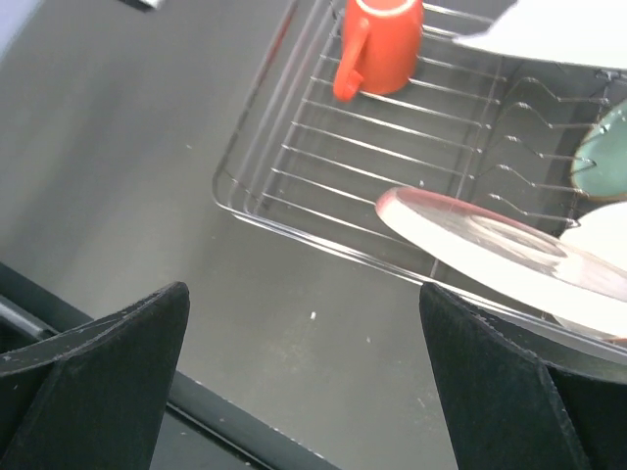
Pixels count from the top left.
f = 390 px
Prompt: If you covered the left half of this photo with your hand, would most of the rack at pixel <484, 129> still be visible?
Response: yes

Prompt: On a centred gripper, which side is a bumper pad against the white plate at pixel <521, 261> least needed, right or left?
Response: left

